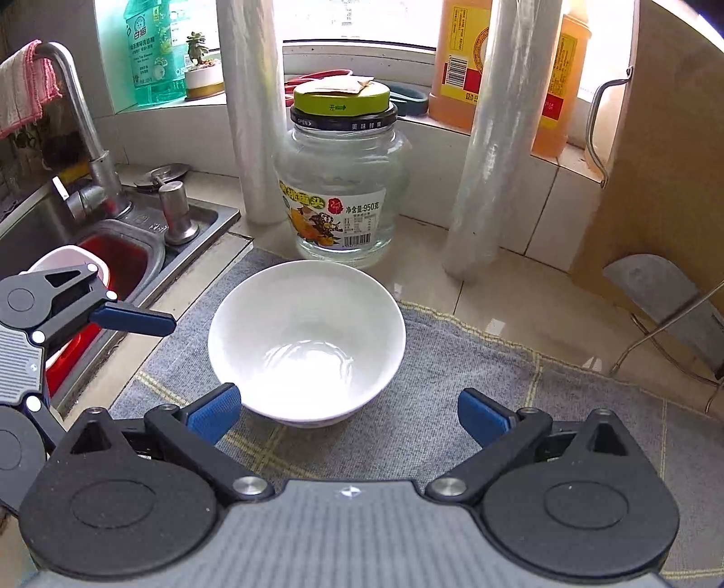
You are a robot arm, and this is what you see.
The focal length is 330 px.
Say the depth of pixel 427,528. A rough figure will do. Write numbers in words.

four centimetres

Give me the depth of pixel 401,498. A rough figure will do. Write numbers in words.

five centimetres

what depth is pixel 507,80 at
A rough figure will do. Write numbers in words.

sixteen centimetres

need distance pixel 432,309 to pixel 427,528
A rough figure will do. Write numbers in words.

twenty-three centimetres

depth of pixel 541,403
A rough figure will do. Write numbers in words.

twenty-one centimetres

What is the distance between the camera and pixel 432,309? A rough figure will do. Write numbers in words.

twenty-six centimetres

